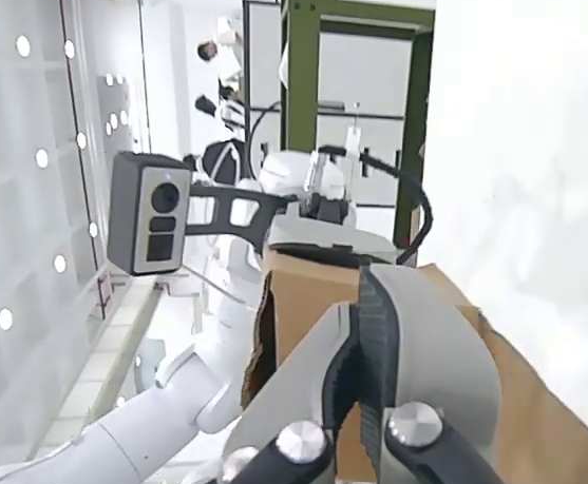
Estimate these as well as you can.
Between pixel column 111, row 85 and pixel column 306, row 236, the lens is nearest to pixel column 306, row 236.
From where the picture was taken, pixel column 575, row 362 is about 34.6 centimetres away.
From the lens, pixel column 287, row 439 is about 8.1 centimetres away.
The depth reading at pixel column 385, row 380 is 10.0 centimetres.
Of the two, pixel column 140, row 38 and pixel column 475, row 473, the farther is pixel column 140, row 38.
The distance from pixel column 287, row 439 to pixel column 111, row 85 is 774.3 centimetres.
